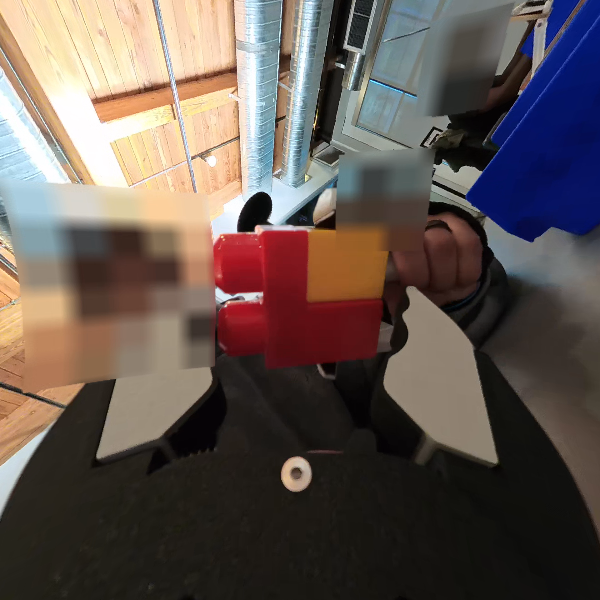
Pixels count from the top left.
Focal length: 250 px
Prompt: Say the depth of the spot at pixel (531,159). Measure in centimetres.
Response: 19.9 centimetres.

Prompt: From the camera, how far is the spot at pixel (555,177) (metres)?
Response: 0.201 metres.

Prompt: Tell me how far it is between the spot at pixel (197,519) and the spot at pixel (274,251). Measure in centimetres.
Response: 8.1 centimetres.

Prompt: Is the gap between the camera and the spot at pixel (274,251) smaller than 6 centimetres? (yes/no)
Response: No.

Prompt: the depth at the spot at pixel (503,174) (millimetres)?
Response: 213 millimetres.

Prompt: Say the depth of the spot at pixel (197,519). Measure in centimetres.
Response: 4.3 centimetres.

